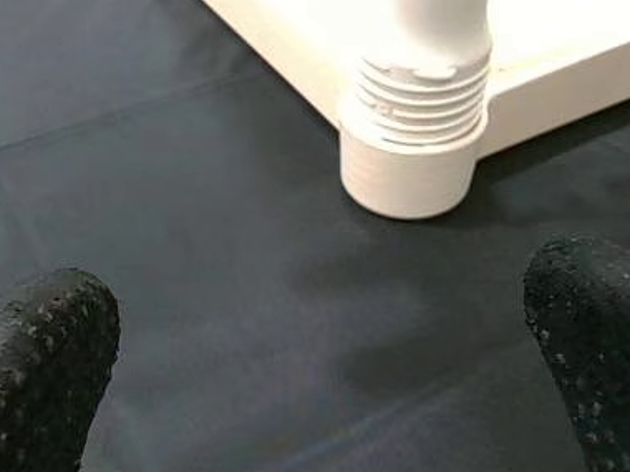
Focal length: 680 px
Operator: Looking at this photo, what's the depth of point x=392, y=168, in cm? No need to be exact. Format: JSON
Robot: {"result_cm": 22}
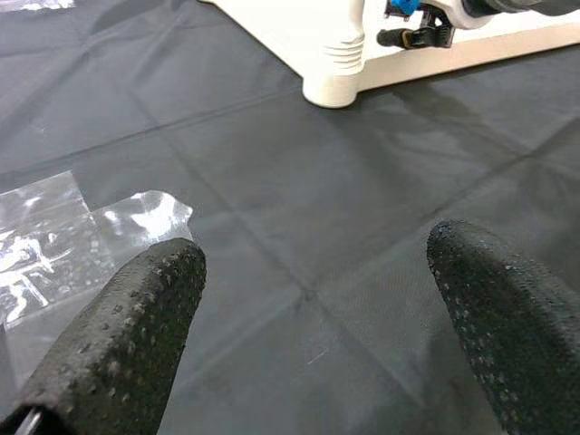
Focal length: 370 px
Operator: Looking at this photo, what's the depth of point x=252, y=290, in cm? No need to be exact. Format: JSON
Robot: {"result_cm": 22}
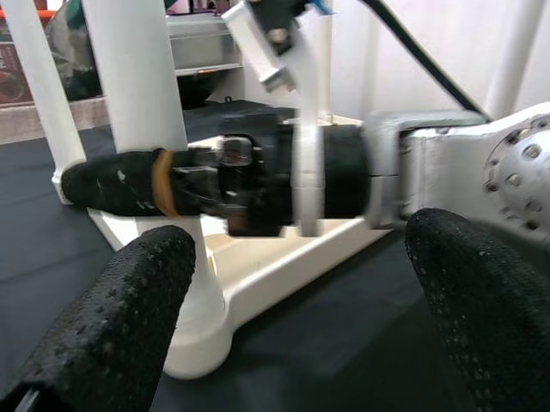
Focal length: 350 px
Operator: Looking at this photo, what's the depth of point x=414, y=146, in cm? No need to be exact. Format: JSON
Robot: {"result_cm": 15}
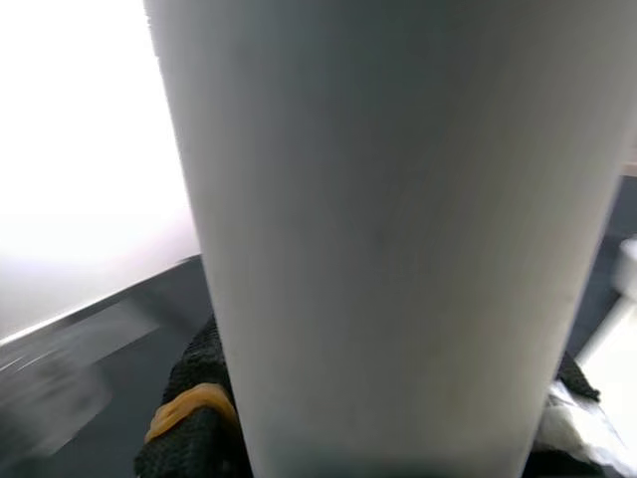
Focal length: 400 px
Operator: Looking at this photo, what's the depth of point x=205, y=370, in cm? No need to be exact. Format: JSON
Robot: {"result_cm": 6}
